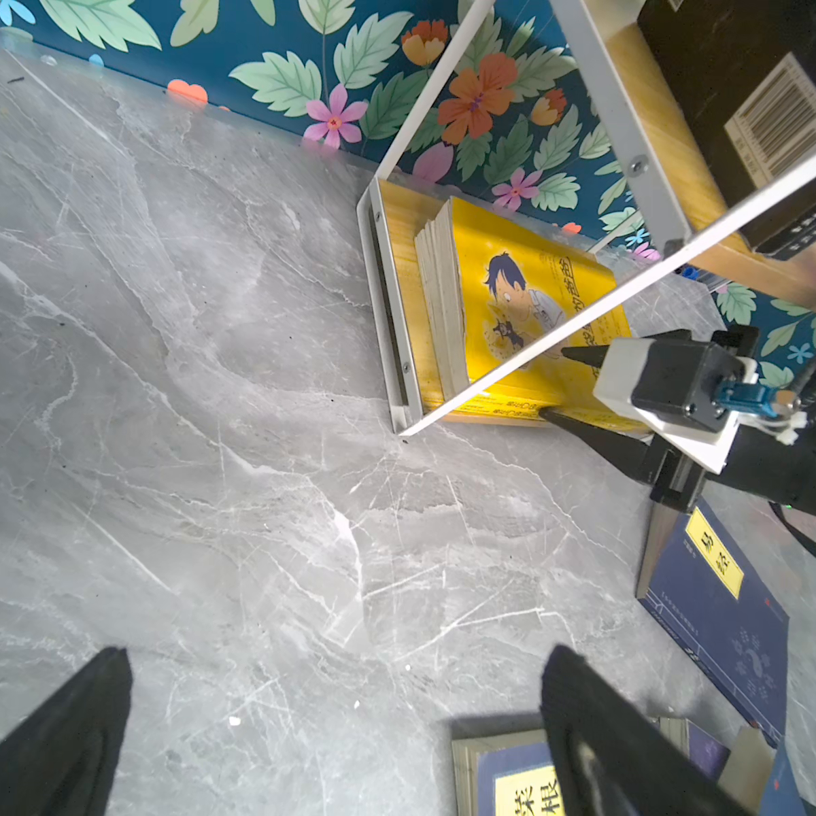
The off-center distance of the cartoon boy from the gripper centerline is 14.7 cm to the right.
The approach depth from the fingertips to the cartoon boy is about 29.1 cm.
